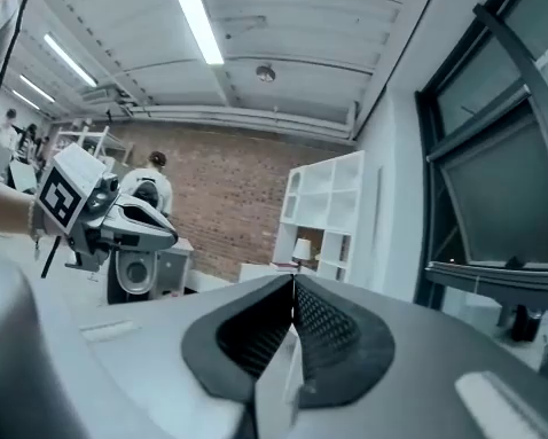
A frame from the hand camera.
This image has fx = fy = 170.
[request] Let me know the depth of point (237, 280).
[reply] I'd say 221.3 centimeters.
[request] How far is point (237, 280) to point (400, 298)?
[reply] Straight line: 179.0 centimeters.
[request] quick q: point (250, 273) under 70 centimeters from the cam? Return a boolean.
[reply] false
